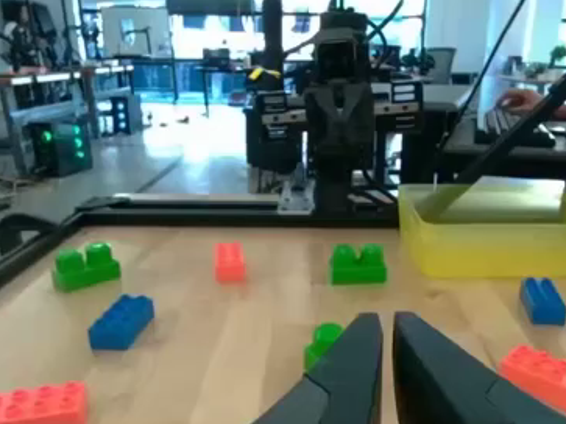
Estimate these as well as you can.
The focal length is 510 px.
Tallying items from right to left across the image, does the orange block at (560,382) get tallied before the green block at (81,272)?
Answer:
yes
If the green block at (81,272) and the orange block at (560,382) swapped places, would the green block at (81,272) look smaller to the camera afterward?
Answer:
no
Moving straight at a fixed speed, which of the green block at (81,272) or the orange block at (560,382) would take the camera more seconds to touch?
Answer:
the green block
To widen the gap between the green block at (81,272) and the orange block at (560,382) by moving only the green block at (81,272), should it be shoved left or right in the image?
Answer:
left
